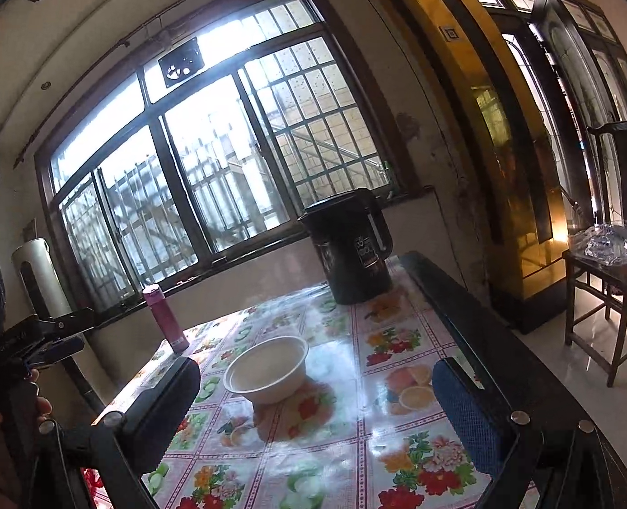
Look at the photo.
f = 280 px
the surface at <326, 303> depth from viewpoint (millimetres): 702
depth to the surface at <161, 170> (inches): 63
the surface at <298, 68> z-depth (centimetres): 153
